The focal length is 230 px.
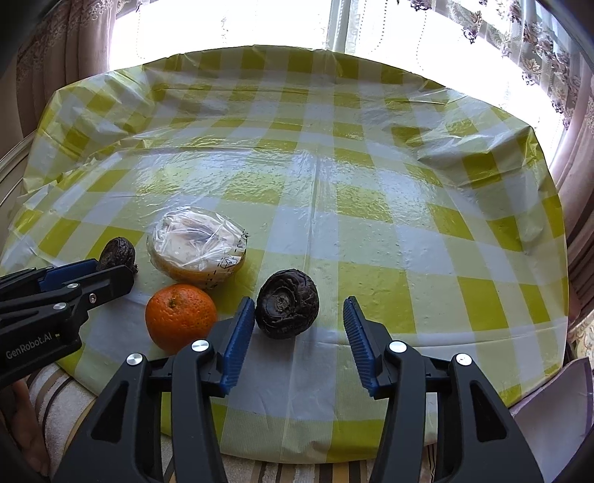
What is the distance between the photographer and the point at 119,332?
0.362 feet

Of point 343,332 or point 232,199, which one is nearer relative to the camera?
point 343,332

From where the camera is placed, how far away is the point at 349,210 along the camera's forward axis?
0.701 feet

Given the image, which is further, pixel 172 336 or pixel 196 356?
pixel 172 336

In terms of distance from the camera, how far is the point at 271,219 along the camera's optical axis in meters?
0.195

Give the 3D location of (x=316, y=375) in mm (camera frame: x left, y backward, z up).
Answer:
(-10, -113, -71)

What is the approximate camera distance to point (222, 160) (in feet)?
0.863

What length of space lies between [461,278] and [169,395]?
0.790 ft

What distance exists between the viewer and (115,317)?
116mm

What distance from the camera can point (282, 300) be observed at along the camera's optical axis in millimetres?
118

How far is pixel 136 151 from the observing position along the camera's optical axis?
0.285 meters

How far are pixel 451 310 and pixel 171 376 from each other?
0.185 m

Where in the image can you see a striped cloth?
(56, 390)

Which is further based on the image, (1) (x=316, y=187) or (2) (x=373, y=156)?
(2) (x=373, y=156)

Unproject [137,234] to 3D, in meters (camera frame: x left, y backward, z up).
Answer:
(0.146, -0.169, 0.011)

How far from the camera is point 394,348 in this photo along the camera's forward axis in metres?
0.072

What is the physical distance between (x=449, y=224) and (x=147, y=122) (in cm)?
59.0

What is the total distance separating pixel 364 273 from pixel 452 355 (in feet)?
0.303
